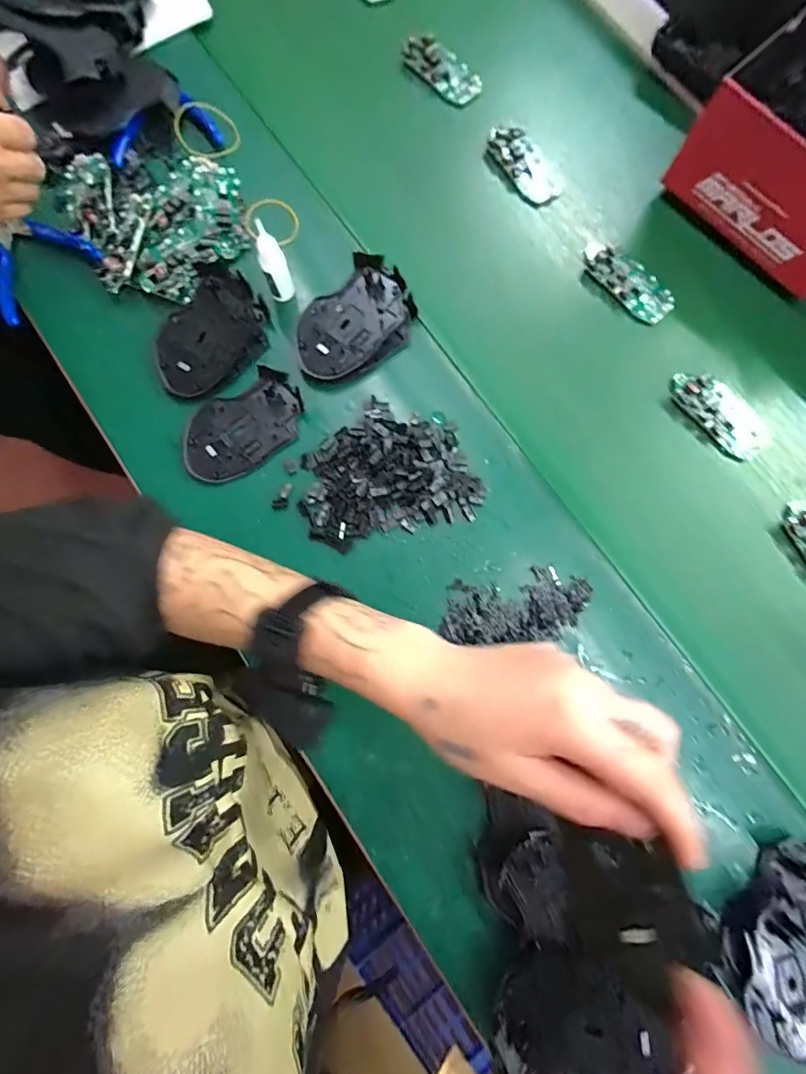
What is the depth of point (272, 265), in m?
0.388
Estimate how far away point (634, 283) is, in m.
0.441
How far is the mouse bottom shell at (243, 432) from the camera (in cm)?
40.6
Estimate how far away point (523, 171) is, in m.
0.464
